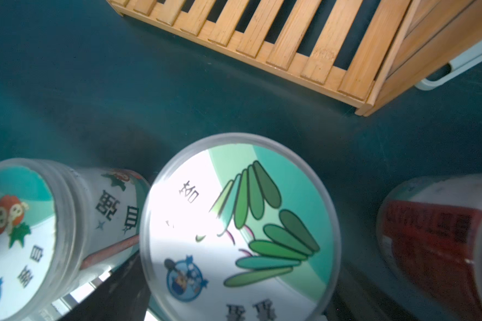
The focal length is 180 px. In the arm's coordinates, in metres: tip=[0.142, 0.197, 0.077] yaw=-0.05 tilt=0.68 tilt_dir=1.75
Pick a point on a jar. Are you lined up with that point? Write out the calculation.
Jar: pixel (238, 228)
Spot straight below the gripper: (232, 259)
Gap right in the image ≈ 0.007 m
Gap up in the image ≈ 0.018 m
Image right, in the arm's axes = (cos(yaw), sin(yaw)) = (cos(-0.05), sin(-0.05)) = (0.999, -0.050)
Image up, in the arm's axes = (-sin(yaw), cos(yaw)) = (0.050, 0.999)
Move = gap right × image right + gap up × image up = 0.007 × (0.999, -0.050) + 0.018 × (0.050, 0.999) = (0.008, 0.018) m
Goal = tip + move = (0.142, 0.197) + (0.008, 0.018) = (0.150, 0.215) m
Length of the move = √(0.008² + 0.018²) = 0.01970 m
Lined up (within 0.02 m)? 0.01970 < 0.02, so yes
